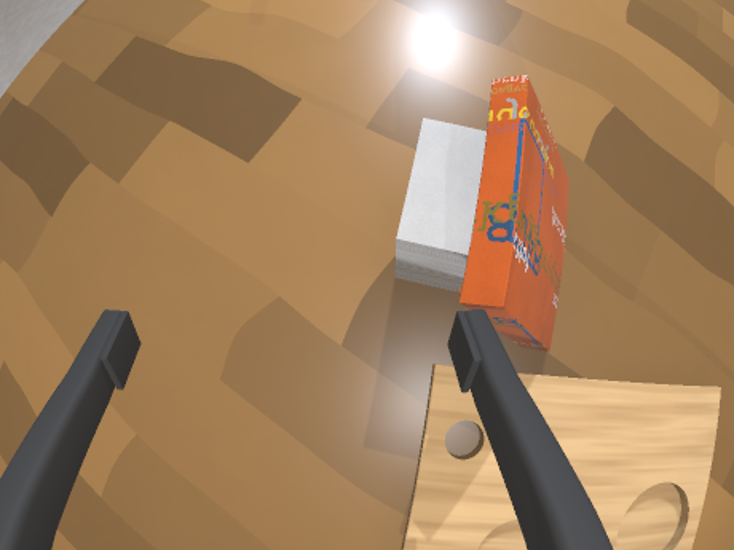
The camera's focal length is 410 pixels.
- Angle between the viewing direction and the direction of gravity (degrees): 14
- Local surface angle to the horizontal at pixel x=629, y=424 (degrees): 0
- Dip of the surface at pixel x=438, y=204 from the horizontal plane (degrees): 0
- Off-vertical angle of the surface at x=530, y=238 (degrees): 32
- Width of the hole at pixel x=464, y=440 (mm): 20
